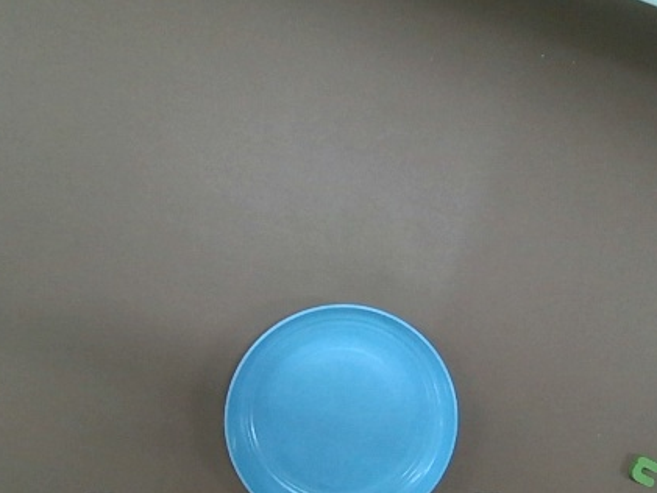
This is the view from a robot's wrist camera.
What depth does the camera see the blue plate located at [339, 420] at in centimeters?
52.3
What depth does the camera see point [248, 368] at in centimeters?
50.7
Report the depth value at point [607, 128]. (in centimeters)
54.7
